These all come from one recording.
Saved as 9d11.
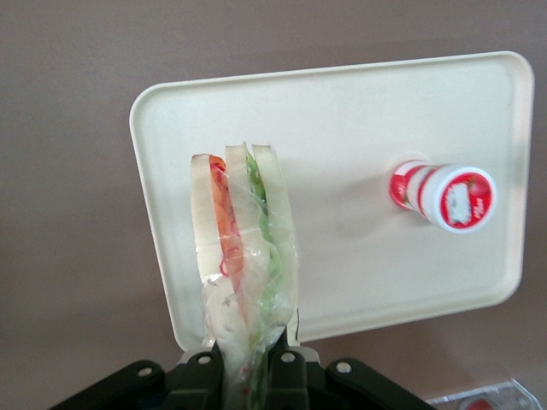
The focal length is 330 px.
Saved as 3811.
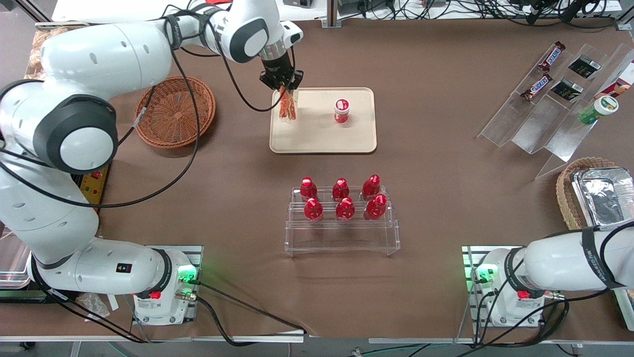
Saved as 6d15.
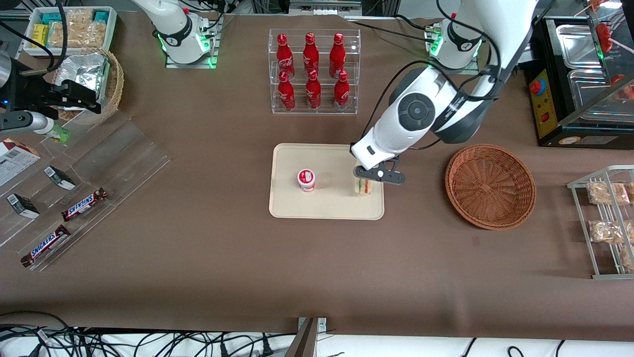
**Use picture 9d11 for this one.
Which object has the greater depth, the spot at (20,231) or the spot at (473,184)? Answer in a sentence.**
Of the spot at (20,231) and the spot at (473,184), the one farther from the camera is the spot at (20,231).

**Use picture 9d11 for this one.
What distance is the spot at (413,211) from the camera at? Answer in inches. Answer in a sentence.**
The distance from the camera to the spot at (413,211) is 13.4 inches.

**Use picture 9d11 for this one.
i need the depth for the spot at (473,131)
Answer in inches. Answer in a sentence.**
The spot at (473,131) appears at a camera distance of 13.0 inches.

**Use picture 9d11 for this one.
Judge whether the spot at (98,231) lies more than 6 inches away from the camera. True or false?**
true

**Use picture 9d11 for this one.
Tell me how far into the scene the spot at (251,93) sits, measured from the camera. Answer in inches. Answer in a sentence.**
Relative to the camera, the spot at (251,93) sits at a depth of 11.6 inches.

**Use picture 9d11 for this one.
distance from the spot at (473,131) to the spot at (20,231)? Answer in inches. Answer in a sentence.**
The actual distance between the spot at (473,131) and the spot at (20,231) is close to 17.3 inches.

